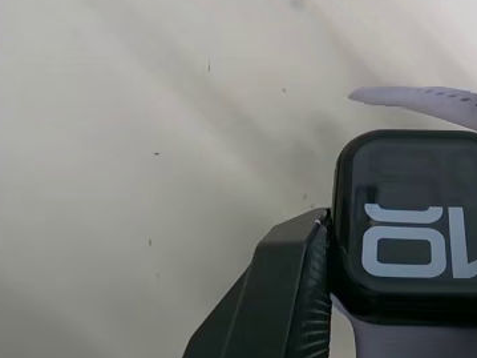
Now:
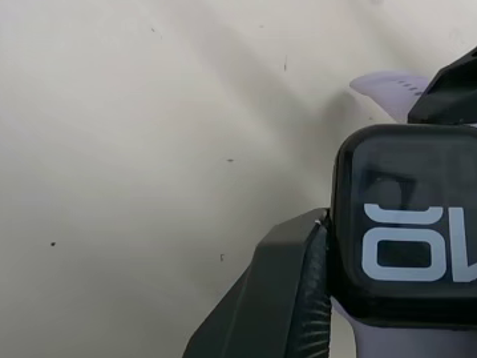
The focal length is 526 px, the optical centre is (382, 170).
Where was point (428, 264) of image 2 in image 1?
moved
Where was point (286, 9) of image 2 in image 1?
[211, 14]
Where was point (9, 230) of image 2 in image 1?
out of view
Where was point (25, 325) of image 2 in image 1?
out of view
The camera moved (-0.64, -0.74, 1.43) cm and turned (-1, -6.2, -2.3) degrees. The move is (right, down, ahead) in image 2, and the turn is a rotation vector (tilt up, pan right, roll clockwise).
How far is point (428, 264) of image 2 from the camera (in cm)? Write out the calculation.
In image 1: it moved, so can't triangulate
Depth by eye ≈ 8.7 cm
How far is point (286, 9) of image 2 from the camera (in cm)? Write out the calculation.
In image 1: (211, 14)
Lens distortion: small
Without the rotation = (211, 14) rotated by (1, 6.2, 2.3) degrees = (278, 3)
Parallax in x = 278 - 286 = -8 px, too small to triangulate
Depth by eye ≈ 20.3 cm
